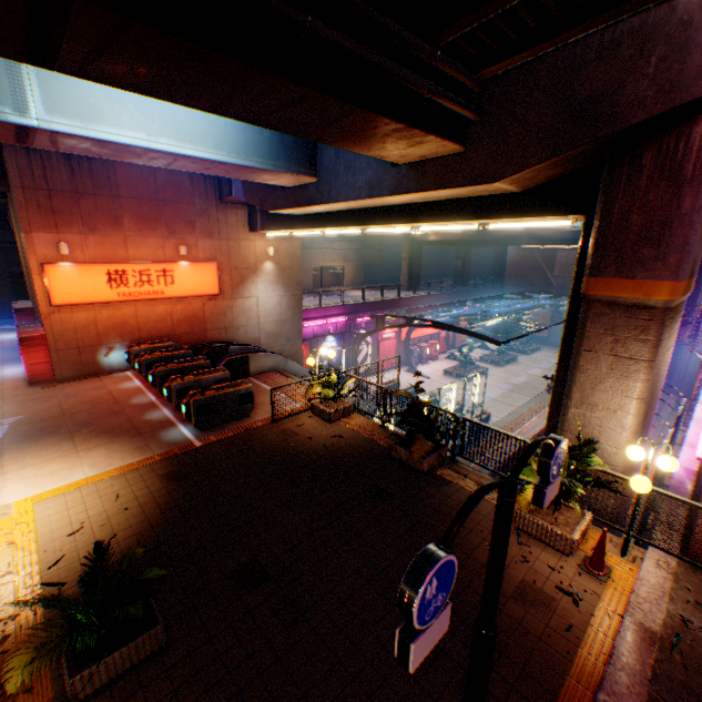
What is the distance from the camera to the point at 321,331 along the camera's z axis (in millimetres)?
28835

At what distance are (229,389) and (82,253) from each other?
9038 millimetres

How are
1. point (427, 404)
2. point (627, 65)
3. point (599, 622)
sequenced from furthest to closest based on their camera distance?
1. point (427, 404)
2. point (627, 65)
3. point (599, 622)

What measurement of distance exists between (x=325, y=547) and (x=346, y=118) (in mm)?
7882

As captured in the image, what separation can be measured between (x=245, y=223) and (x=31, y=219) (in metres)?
8.46

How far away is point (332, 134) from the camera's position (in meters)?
7.31

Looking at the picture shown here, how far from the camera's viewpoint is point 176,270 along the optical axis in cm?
1642

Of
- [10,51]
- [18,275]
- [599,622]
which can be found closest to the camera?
[10,51]

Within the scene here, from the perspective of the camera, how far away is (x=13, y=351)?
733 inches

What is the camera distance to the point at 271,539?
22.3ft

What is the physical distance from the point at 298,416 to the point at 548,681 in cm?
870

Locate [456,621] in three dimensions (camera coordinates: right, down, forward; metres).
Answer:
(1.59, 4.09, 5.36)

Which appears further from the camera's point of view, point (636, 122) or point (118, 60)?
point (636, 122)

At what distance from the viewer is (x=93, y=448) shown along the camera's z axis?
32.0ft

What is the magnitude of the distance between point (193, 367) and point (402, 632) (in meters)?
12.9

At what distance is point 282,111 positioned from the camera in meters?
6.12

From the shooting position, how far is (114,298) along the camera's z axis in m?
15.0

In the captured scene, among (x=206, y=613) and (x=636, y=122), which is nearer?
(x=206, y=613)

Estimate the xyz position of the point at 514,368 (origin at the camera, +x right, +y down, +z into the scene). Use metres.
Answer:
(17.06, 1.86, 37.24)

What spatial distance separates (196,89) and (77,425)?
413 inches

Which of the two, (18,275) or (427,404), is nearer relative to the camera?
(427,404)

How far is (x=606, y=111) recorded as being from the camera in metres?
6.18

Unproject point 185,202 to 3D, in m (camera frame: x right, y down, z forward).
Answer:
(-7.58, -6.82, 16.26)
